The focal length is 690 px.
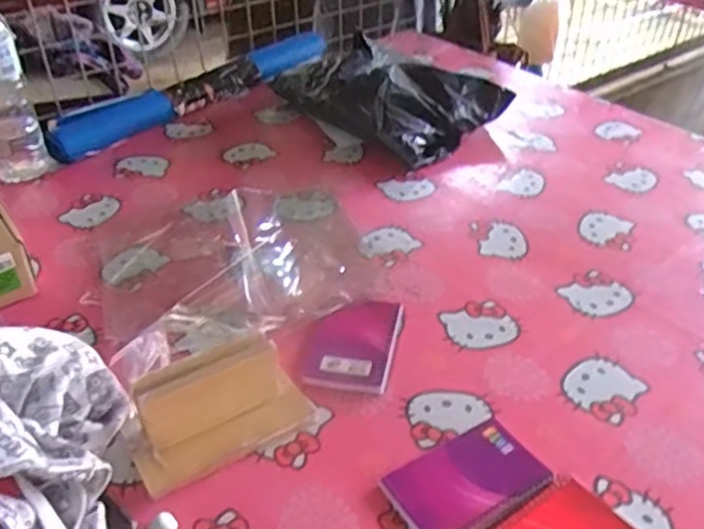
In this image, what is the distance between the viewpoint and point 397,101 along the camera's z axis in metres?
1.040

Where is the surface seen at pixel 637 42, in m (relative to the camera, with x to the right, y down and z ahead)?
(0.923, -0.717, 2.227)

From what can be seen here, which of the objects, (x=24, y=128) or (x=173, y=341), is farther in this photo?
(x=24, y=128)

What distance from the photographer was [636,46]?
88.19 inches

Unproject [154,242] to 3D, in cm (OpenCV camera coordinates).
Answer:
(-25.0, -2.8, 87.3)

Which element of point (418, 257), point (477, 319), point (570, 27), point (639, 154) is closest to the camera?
point (477, 319)

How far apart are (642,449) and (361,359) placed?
27.5cm

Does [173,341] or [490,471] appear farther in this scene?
[173,341]

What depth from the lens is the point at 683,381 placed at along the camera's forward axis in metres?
0.693

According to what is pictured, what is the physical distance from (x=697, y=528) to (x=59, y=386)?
53.8cm

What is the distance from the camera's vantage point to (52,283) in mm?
808

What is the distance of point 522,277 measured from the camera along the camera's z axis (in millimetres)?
827

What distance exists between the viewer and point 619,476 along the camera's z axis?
0.602 metres

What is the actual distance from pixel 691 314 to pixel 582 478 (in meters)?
0.286

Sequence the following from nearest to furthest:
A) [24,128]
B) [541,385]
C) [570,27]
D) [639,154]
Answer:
[541,385], [24,128], [639,154], [570,27]

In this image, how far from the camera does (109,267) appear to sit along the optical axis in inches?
32.71

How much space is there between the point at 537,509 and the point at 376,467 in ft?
0.455

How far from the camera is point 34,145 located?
1.000 metres

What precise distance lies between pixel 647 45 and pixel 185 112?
172.6cm

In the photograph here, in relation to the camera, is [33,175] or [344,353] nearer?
[344,353]

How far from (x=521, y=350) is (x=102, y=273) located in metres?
0.489

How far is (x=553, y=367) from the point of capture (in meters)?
0.707

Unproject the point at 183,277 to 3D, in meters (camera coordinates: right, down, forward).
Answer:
(-0.199, 0.016, 0.815)
